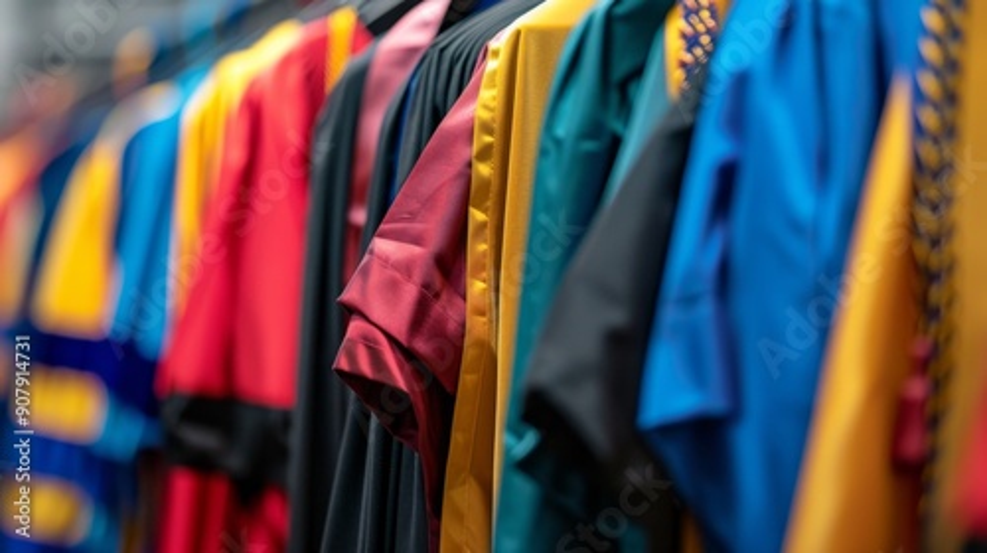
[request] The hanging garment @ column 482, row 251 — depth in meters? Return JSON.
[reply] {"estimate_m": 2.48}
